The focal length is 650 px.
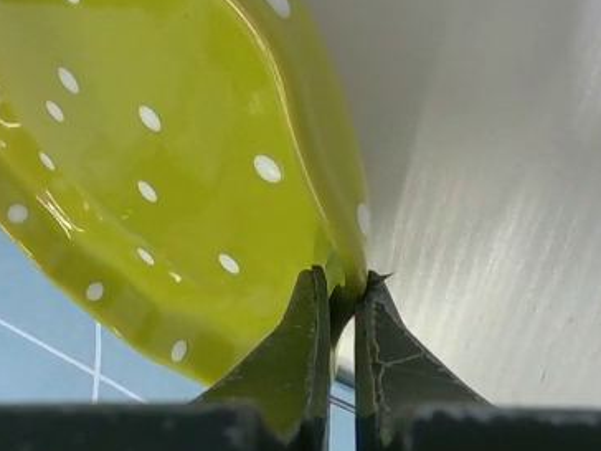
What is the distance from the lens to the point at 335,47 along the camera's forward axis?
7.23 inches

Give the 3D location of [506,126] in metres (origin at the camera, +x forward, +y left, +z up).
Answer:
(0.171, -0.056, 0.027)

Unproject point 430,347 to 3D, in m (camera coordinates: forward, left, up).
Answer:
(0.209, -0.042, -0.040)

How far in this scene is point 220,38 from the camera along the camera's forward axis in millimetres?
150

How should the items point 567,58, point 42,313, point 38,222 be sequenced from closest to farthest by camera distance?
point 567,58
point 38,222
point 42,313

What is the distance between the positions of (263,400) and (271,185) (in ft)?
0.31

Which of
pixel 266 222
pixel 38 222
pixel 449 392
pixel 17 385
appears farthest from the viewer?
pixel 17 385

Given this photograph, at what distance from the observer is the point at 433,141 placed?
0.596 feet

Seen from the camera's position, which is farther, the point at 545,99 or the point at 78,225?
the point at 78,225

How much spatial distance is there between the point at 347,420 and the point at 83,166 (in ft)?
0.55

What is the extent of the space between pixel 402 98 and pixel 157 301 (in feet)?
0.35

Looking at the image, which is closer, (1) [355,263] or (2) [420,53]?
(1) [355,263]

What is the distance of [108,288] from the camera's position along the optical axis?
0.22 m

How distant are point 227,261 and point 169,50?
6.6cm

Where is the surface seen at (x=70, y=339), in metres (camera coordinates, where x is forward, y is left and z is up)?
(0.288, 0.099, -0.049)

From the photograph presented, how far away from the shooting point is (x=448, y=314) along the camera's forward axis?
0.20 metres

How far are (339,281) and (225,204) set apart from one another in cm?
6.3

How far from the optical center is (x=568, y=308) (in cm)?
18.3

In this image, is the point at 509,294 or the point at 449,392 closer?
the point at 449,392

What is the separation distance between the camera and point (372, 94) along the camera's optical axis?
0.18 meters

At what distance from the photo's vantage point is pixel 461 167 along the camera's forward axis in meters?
0.18

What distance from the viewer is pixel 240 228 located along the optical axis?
187 millimetres

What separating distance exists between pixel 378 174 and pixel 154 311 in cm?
9.0
